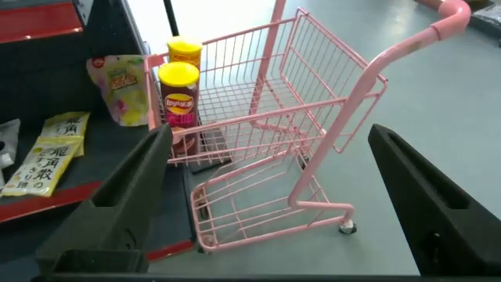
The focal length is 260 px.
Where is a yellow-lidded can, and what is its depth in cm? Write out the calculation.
Pixel: (185, 47)
Opposite edges: (168, 46), (200, 55)
Size in pixels = sqrt((200 - 168)^2 + (55 - 46)^2) = 33 px
Real size ≈ 6.4 cm
Depth = focal length * real size / size in pixels = 260 * 6.4 / 33 = 50.4 cm
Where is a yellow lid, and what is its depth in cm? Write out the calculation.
Pixel: (178, 73)
Opposite edges: (158, 74), (199, 74)
Size in pixels = 199 - 158 = 41 px
Real size ≈ 6.8 cm
Depth = focal length * real size / size in pixels = 260 * 6.8 / 41 = 43.1 cm
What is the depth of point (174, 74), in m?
0.430
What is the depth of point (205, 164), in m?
1.245
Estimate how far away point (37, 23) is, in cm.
37.7
